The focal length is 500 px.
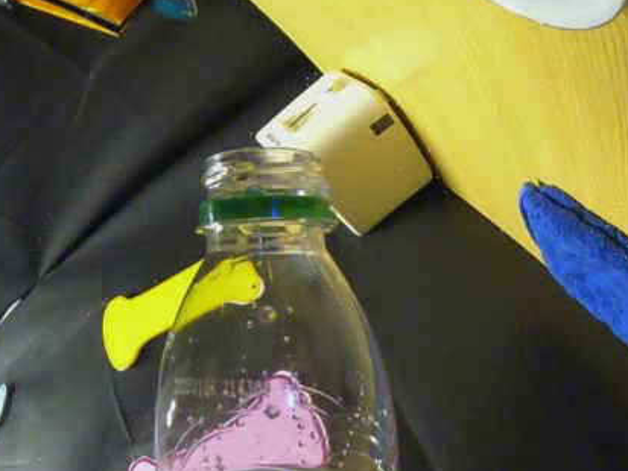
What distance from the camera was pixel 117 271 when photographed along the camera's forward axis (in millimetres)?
900

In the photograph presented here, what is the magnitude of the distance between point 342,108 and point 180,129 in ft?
1.518

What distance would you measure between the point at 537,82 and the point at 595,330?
32.3 cm

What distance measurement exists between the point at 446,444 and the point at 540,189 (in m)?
0.280

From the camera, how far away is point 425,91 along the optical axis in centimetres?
45.0

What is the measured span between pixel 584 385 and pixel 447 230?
0.286 m

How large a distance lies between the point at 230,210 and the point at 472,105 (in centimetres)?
33.5

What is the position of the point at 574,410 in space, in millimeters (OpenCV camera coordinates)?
(252, 173, 394)

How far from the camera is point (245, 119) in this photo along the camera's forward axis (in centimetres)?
94.5

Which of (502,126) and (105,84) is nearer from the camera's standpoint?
(502,126)

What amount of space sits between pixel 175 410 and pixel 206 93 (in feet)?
2.900

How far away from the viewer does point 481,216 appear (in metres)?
0.616

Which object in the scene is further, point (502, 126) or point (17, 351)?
point (17, 351)

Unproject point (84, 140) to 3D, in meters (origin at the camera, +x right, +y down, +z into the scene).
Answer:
(-0.443, -0.236, 0.892)

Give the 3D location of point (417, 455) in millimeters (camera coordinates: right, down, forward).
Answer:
(104, 234, 423)

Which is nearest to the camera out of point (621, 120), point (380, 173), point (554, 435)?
point (621, 120)

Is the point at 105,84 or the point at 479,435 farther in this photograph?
the point at 105,84

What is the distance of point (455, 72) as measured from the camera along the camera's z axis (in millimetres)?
351

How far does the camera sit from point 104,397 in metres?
0.682

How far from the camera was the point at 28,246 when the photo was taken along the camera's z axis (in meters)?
1.023

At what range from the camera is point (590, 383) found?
40.6cm

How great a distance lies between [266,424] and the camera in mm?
89

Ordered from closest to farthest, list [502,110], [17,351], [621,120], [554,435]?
1. [621,120]
2. [502,110]
3. [554,435]
4. [17,351]
